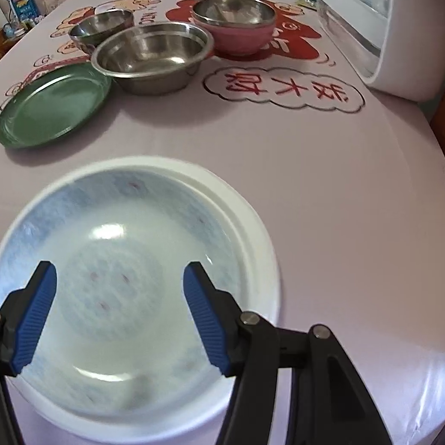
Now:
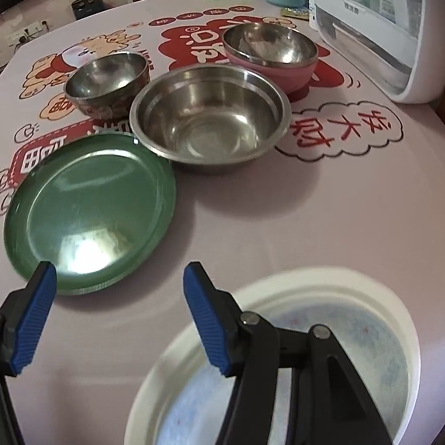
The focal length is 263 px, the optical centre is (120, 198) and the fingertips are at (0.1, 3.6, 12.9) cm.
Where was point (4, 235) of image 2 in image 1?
out of view
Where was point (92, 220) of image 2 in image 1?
[51, 115]
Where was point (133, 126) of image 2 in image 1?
[91, 56]
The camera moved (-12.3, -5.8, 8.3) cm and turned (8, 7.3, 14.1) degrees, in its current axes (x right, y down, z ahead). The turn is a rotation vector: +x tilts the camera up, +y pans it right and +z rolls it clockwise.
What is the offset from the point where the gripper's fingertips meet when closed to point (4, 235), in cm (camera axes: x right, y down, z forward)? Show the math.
In image 1: out of view, so can't triangulate
Estimated depth ≈ 24.5 cm
Right of the camera ≈ -11.7 cm
Down from the camera ≈ 3.8 cm
Offset = (right, down, depth) - fingertips = (-11.7, 3.8, 24.5) - (0.1, 3.6, 12.9) = (-11.8, 0.2, 11.6) cm
Would closing now pinch that exact spot? no
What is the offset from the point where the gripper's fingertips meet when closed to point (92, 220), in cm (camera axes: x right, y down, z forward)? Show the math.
In image 1: (51, 115)
Lens distortion: small
Corrected for the turn = (51, 115) rotated by (-8, -7.3, -14.1) degrees = (2, 174)
Parallax in x = 2 - 92 = -90 px
Pixels from centre = 2 - 120 = -118 px
Depth = (focal length × move right - pixels from centre × move ahead) / parallax = (263 × (-12.3) - (-118) × 8.3) / (-90) = (-3234.9 - (-979.4)) / (-90) = -2255.5 / (-90) = 25.1 cm
Right of the camera = (x - centre x) × depth / focal length = (92 - 120) × 25.1 / 263 = -2.7 cm
Down from the camera = (y - centre y) × depth / focal length = (220 - 198) × 25.1 / 263 = 2.1 cm
Offset = (right, down, depth) - fingertips = (-2.7, 2.1, 25.1) - (0.1, 3.6, 12.9) = (-2.8, -1.5, 12.2) cm
Would closing now pinch that exact spot? no
